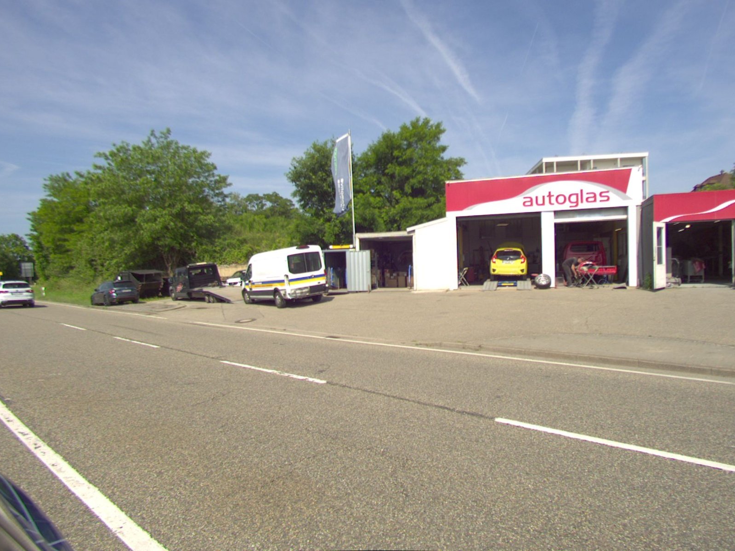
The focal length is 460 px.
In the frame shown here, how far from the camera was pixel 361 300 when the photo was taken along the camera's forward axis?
65.5 feet

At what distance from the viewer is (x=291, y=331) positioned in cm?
1433

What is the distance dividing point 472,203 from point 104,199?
27960mm

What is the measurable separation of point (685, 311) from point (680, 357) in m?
5.79

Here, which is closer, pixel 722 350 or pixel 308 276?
pixel 722 350

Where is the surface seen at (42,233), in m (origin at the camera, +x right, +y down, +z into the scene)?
(-33.26, -4.16, 48.17)

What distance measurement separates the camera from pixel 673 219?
16.5 meters

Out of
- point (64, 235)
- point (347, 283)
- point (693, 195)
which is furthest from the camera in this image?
point (64, 235)

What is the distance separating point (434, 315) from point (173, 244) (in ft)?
83.5

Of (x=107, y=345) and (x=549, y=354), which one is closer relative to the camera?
(x=549, y=354)

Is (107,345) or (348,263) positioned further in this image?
(348,263)

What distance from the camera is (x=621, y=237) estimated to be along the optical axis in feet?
72.7

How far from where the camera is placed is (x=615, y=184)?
18570mm

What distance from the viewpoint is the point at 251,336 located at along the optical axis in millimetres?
13403

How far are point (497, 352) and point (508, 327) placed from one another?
10.7 feet

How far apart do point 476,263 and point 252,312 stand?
49.4 feet

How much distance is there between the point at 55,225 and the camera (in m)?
48.0

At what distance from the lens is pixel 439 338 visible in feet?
37.1

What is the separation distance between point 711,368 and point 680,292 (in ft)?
34.7

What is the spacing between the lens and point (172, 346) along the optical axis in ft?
37.9

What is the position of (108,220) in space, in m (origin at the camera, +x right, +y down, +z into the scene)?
(-19.63, -4.08, 35.54)

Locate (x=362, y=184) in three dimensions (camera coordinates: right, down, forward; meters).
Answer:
(-0.31, -6.34, 32.96)

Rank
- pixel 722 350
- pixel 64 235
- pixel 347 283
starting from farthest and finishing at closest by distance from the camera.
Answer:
1. pixel 64 235
2. pixel 347 283
3. pixel 722 350
